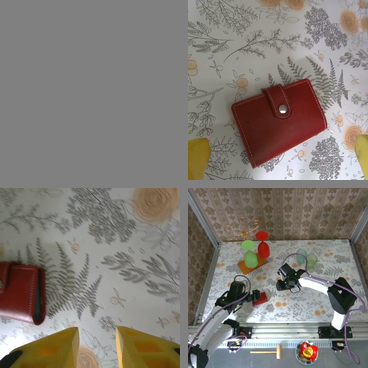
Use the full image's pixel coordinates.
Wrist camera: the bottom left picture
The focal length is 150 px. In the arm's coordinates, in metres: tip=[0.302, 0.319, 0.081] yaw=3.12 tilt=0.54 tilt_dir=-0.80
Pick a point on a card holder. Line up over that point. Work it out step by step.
Card holder: pixel (10, 293)
Going straight down, the gripper lands at: (121, 307)
Gap right in the picture ~ -0.134 m
Gap up in the picture ~ 0.012 m
Picture right, in the arm's axes = (cos(yaw), sin(yaw)) = (cos(3.12), sin(3.12)) = (-1.000, 0.022)
Picture up, in the arm's axes = (-sin(yaw), cos(yaw)) = (-0.022, -1.000)
Move = gap right * picture right + gap up * picture up = -0.134 * (-1.000, 0.022) + 0.012 * (-0.022, -1.000) = (0.134, -0.015) m
Target = tip + move = (0.302, 0.319) + (0.134, -0.015) = (0.436, 0.304) m
Length of the move = sqrt(0.134**2 + (-0.015)**2) = 0.135 m
Lined up before the move (within 0.02 m)? 0.135 >= 0.02, so no
